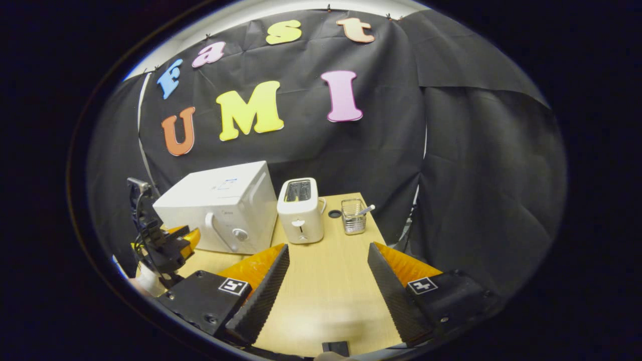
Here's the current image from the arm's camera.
Distance (pixel (324, 226), pixel (333, 89)) (cm): 70.1
which nearer pixel (434, 242) vs pixel (317, 268): pixel (317, 268)
estimated depth of pixel (359, 290) (cm): 33.1
pixel (459, 175) camera range (cm): 55.3
